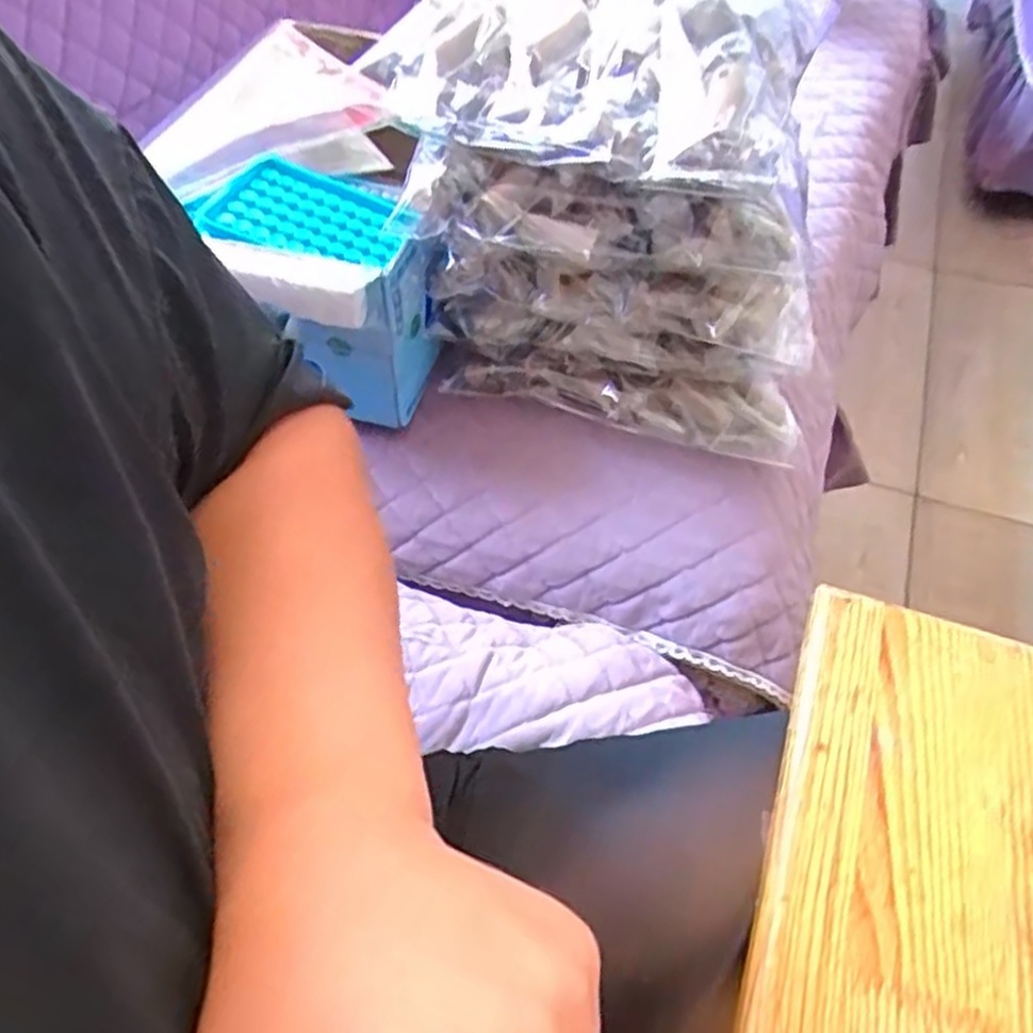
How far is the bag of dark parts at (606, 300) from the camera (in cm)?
53.9
